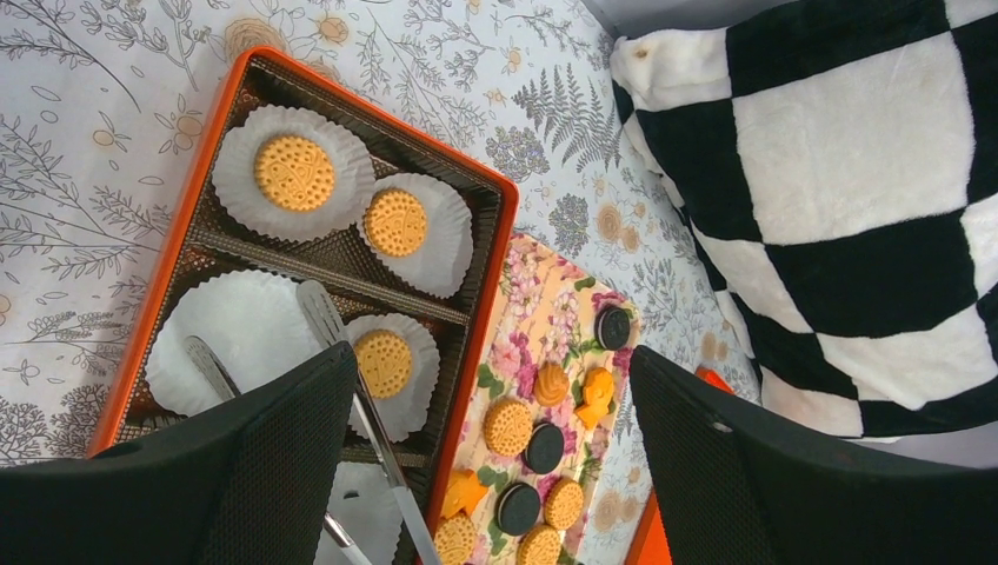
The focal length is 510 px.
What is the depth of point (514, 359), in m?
0.455
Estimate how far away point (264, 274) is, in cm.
30.6
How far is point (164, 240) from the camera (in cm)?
28.7
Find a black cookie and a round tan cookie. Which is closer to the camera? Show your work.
Black cookie: at (518, 509), depth ≈ 44.7 cm
Round tan cookie: at (295, 175), depth ≈ 31.7 cm
Compare the depths: 31.7 < 44.7
Closer to the camera: round tan cookie
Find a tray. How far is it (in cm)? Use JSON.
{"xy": [213, 247], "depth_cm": 27.1}
